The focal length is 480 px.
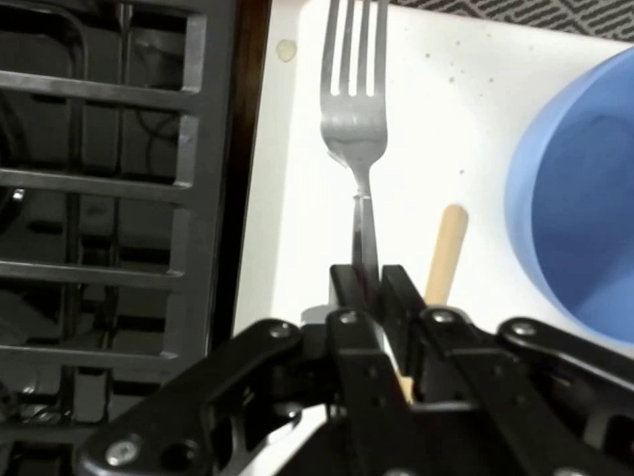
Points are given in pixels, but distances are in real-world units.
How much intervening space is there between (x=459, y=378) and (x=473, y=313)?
10.16 inches

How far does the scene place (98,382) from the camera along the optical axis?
32.0 centimetres

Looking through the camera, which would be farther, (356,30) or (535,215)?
(535,215)

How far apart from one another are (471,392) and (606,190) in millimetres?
300

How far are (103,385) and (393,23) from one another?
30.0cm

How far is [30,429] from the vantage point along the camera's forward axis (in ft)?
1.034

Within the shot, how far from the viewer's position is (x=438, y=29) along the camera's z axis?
0.991ft

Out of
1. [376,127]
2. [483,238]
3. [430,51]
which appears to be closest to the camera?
[376,127]

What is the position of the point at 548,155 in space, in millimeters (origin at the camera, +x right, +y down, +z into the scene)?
(150, -54, 329)

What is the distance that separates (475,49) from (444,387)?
10.10 inches

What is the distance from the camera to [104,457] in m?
0.078

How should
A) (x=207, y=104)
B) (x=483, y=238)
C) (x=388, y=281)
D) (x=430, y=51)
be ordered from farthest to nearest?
1. (x=483, y=238)
2. (x=430, y=51)
3. (x=207, y=104)
4. (x=388, y=281)

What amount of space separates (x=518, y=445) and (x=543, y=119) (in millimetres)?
237

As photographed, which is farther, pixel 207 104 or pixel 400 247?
pixel 400 247

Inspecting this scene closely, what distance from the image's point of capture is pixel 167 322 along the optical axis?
0.280 m

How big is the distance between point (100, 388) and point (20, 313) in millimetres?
73

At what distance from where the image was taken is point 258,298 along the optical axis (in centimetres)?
32.0

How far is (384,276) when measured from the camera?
0.539 ft

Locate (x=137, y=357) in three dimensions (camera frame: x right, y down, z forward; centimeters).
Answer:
(-10.6, 7.1, 27.8)

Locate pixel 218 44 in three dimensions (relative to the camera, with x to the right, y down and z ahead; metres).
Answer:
(-0.053, -0.103, 0.255)

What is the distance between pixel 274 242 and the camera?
314 millimetres

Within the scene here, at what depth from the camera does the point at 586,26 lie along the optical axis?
0.318m

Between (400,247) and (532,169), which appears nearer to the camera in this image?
(532,169)
